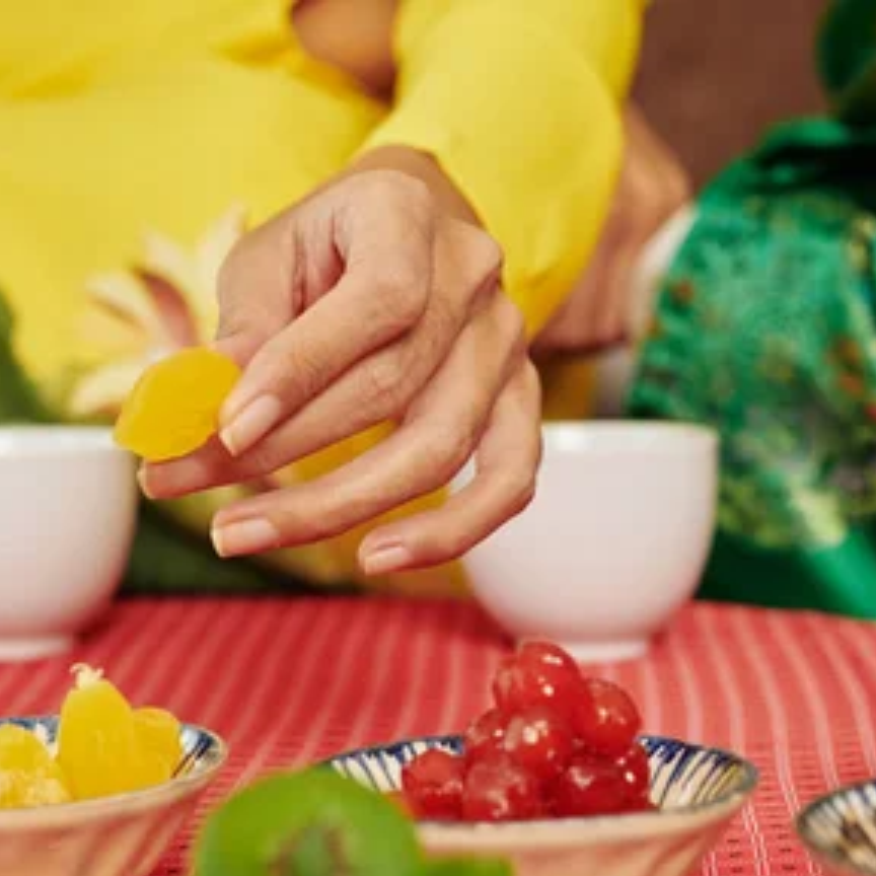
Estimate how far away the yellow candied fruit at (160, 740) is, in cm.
71.3
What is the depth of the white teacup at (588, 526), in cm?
110.8
